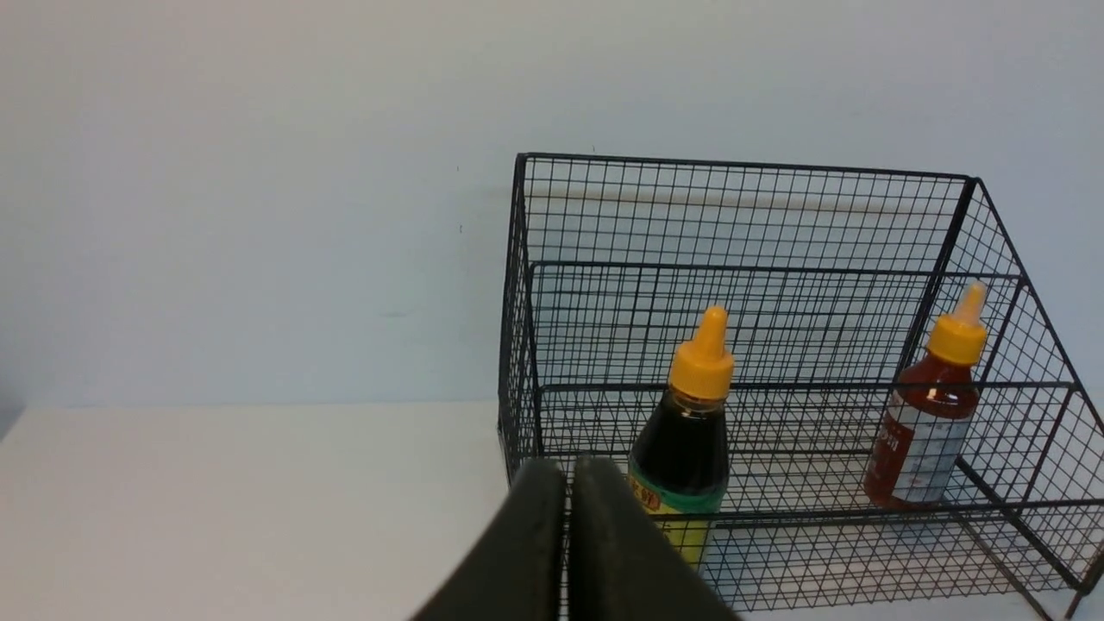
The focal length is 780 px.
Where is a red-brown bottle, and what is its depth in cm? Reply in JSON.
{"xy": [929, 408], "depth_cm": 51.5}
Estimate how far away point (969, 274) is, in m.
0.621
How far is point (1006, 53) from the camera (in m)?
0.619
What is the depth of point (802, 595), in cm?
53.4
